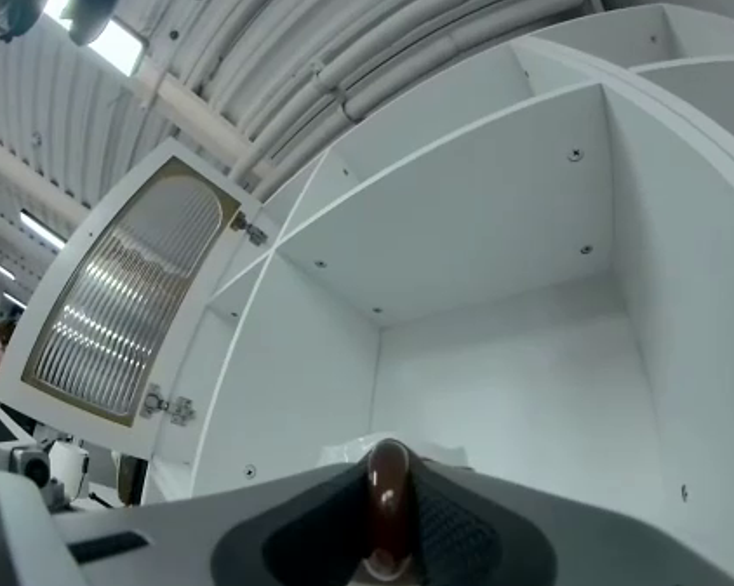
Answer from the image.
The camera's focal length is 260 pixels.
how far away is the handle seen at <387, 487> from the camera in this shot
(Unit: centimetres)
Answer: 8.5 cm
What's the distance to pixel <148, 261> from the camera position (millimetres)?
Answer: 455 mm
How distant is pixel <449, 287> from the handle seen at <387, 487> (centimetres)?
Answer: 31.2 cm
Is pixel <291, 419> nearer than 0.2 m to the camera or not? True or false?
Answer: false
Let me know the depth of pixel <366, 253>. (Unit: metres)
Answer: 0.337 m
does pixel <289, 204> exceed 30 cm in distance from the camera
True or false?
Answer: true
